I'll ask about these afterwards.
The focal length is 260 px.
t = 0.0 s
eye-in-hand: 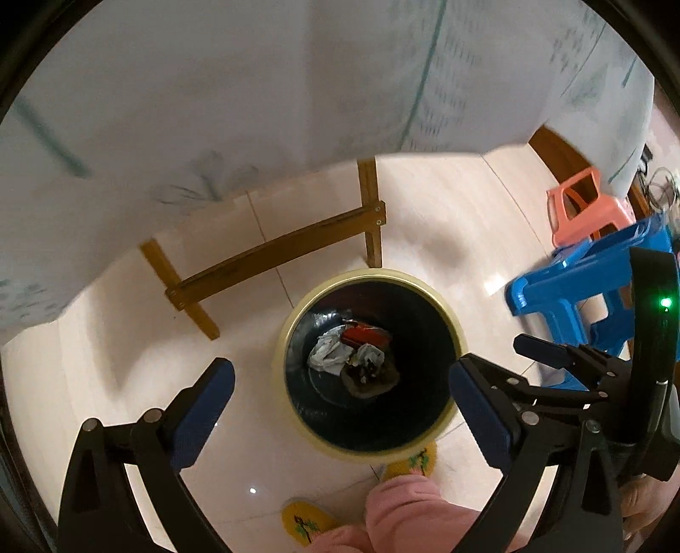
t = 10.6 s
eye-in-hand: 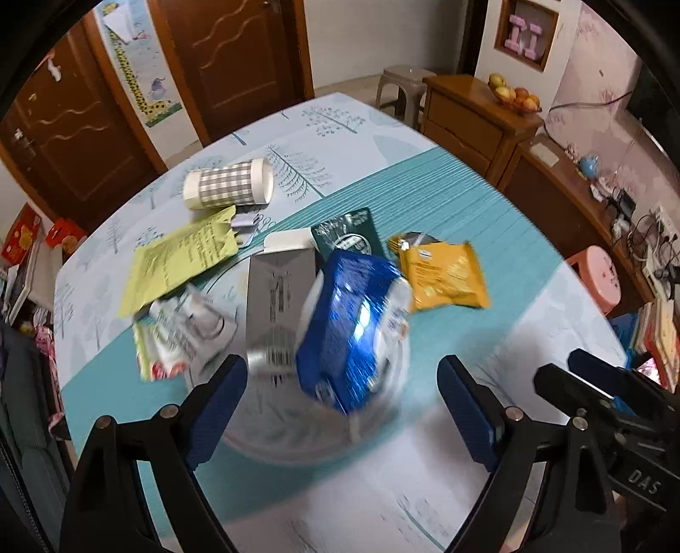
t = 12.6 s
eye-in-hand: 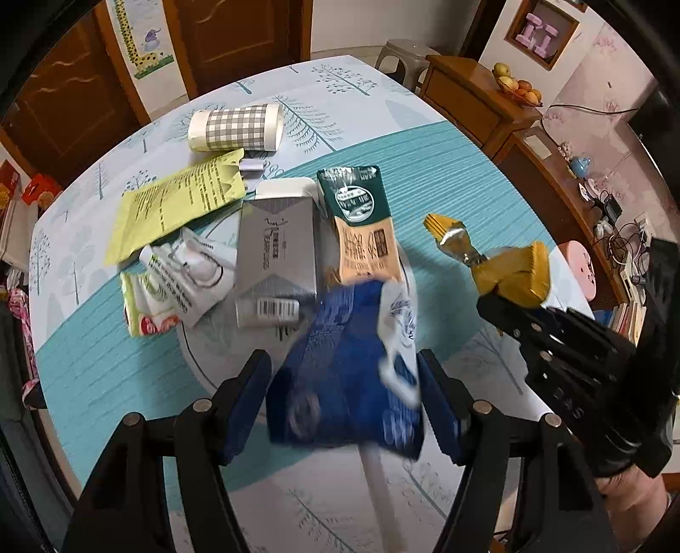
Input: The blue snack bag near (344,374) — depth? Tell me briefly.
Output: Its depth is about 3.5in.
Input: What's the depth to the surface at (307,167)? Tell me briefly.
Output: Depth: 9.5in.
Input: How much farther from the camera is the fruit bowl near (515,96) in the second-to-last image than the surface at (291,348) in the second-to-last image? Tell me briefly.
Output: Looks like 20.0in.
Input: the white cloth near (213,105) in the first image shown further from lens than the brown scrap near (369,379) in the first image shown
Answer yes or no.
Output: no
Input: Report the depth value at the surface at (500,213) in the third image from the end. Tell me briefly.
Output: Roughly 26.4in.
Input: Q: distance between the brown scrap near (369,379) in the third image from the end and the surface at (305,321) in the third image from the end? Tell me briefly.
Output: Estimated: 8.2in.
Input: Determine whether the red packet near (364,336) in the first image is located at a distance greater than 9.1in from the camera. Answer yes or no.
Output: yes
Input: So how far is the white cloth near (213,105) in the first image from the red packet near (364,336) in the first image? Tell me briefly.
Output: Looks like 18.4in.
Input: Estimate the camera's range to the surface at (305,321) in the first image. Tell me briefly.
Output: That's 13.1in.
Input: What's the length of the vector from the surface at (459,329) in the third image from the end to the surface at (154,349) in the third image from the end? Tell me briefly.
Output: About 23.9in.
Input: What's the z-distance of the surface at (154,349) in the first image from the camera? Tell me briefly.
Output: 18.9in from the camera.
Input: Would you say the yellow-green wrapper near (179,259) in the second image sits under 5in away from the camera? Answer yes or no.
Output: no
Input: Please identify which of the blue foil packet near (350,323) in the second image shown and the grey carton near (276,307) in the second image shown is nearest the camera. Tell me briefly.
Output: The blue foil packet is in front.
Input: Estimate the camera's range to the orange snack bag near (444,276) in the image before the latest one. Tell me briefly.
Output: It's 8.1in away.
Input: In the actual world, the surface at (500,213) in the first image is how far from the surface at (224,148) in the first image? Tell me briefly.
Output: Roughly 32.5in.
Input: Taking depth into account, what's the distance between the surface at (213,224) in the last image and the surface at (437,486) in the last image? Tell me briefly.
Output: I get 11.8in.
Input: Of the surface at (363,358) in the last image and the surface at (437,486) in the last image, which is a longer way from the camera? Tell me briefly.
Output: The farther one is the surface at (437,486) in the last image.
